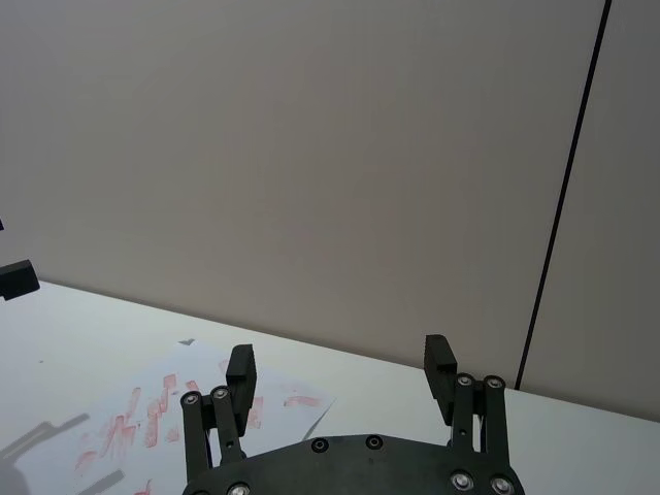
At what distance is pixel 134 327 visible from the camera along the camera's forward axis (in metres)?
0.527

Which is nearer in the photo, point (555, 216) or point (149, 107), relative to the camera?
point (555, 216)

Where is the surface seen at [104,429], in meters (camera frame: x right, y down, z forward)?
(-0.213, 0.170, 0.375)

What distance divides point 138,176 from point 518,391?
0.537 metres

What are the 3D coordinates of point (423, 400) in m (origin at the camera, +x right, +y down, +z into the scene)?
(0.096, 0.162, 0.427)

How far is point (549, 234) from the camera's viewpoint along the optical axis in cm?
40.8

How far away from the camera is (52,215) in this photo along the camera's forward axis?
1.974 feet

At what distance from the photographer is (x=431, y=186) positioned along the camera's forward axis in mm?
430

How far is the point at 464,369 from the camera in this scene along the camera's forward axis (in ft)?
1.555

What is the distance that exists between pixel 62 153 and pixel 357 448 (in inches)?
24.71

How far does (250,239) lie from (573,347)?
389 mm

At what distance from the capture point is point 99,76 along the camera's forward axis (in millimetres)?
510

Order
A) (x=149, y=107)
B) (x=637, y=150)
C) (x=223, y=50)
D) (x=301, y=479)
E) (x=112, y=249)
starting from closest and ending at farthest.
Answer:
(x=301, y=479) → (x=637, y=150) → (x=223, y=50) → (x=149, y=107) → (x=112, y=249)

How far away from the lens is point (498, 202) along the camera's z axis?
41.4 cm

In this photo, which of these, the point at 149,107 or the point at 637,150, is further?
the point at 149,107

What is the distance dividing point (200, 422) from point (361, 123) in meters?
0.365

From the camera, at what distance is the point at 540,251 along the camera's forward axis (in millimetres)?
414

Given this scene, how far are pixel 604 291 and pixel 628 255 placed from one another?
0.137 feet

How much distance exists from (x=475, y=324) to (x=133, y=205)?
46.6cm

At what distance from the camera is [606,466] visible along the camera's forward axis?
36.6 cm

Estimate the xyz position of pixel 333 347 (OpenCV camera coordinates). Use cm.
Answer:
(0.2, 12.7, 51.9)

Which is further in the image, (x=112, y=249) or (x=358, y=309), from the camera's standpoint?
(x=112, y=249)

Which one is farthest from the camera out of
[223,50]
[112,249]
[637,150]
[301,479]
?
[112,249]
